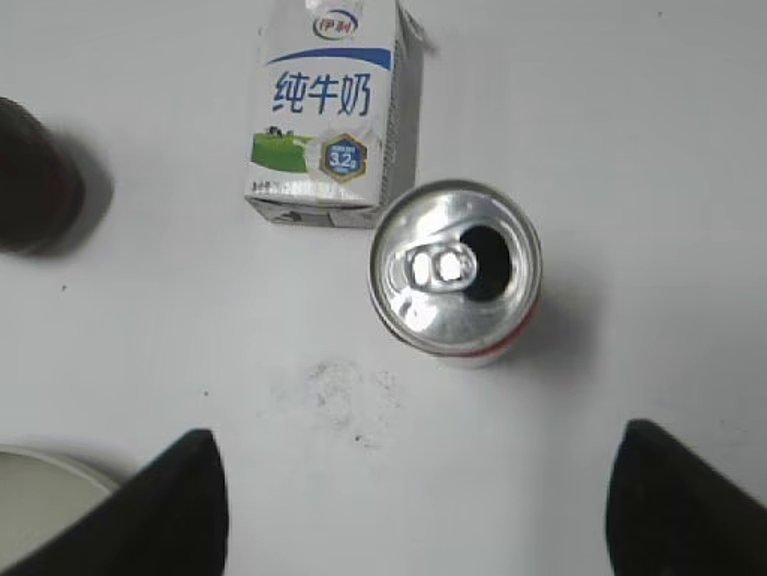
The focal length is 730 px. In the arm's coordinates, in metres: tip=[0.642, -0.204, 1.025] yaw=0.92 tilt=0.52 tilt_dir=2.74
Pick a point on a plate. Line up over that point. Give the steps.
Plate: at (12, 498)
Going straight down, the gripper lands at: (479, 423)
Offset right in the image ≈ -0.232 m
Offset up in the image ≈ -0.036 m
Image right, in the arm's axes = (cos(yaw), sin(yaw)) = (cos(0.92), sin(0.92)) = (0.606, 0.796)
Image up, in the arm's axes = (-sin(yaw), cos(yaw)) = (-0.796, 0.606)
Move = offset right × image right + offset up × image up = -0.232 × (0.606, 0.796) + (-0.036) × (-0.796, 0.606) = (-0.112, -0.206) m
New position = tip + move = (0.642, -0.204) + (-0.112, -0.206) = (0.530, -0.410) m
Distance to move = √((-0.112)² + (-0.206)²) = 0.234 m
Lined up to begin with (within 0.02 m)? 0.234 ≥ 0.02, so no
